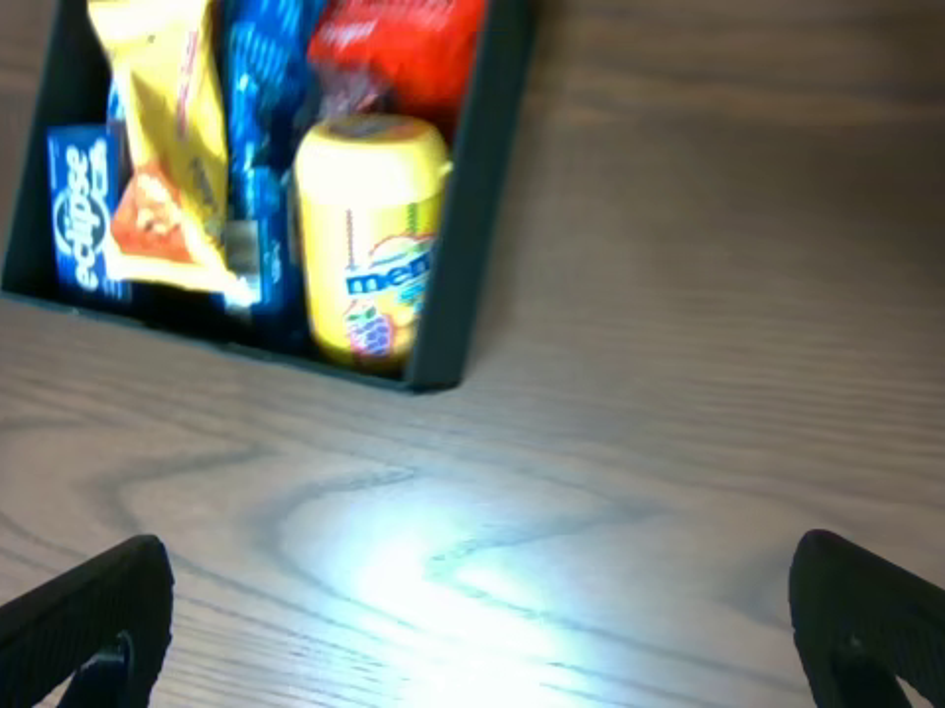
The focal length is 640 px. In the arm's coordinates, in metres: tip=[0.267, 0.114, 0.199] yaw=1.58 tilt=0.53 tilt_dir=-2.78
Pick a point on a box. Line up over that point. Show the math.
Box: at (176, 313)
Going straight down, the gripper lands at: (559, 453)
Gap right in the picture ≈ -0.174 m
Gap up in the picture ≈ 0.064 m
Picture right, in the arm's axes = (cos(yaw), sin(yaw)) = (cos(1.58), sin(1.58)) = (-0.009, 1.000)
Picture up, in the arm's axes = (-sin(yaw), cos(yaw)) = (-1.000, -0.009)
Move = gap right × picture right + gap up × picture up = -0.174 × (-0.009, 1.000) + 0.064 × (-1.000, -0.009) = (-0.062, -0.175) m
Goal = tip + move = (0.267, 0.114) + (-0.062, -0.175) = (0.205, -0.061) m
Distance to move = √((-0.062)² + (-0.175)²) = 0.186 m
Lined up already (within 0.02 m)? 0.186 ≥ 0.02, so no
